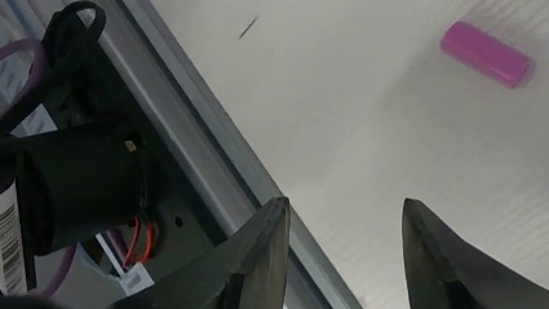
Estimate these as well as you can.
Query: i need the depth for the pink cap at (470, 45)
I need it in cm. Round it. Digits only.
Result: 18
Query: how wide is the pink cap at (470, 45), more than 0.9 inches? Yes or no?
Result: No
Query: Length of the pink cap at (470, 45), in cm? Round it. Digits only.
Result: 3
